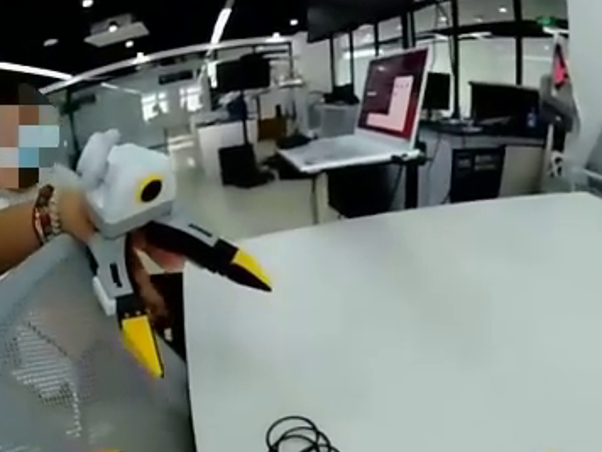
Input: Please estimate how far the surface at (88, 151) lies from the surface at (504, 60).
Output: 391.0 centimeters.
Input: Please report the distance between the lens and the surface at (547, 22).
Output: 241.2 centimeters.
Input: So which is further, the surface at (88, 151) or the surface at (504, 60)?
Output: The surface at (504, 60).
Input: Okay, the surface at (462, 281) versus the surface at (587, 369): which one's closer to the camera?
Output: The surface at (587, 369).
